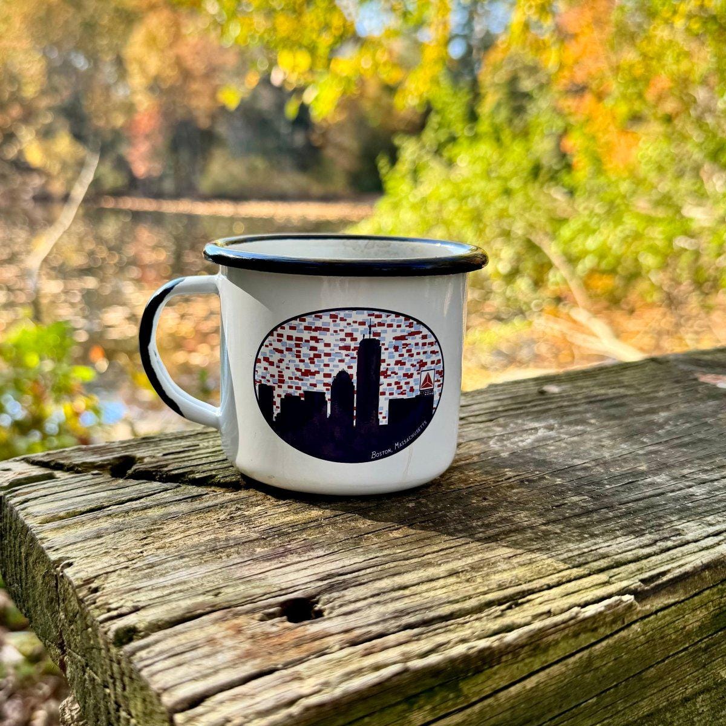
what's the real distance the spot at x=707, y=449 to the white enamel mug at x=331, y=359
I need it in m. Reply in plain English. Looks like 0.151 m.
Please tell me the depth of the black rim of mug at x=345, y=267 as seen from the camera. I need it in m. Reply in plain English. The black rim of mug at x=345, y=267 sits about 0.314 m away.
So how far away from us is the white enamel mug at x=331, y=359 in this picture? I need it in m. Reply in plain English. I'd estimate 0.320 m.
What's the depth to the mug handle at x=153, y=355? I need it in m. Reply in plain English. About 0.356 m from the camera.
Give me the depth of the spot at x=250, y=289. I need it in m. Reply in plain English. That's 0.327 m.
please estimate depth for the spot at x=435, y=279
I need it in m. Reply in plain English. The depth is 0.327 m.
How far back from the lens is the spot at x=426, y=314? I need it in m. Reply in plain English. 0.328 m, roughly.
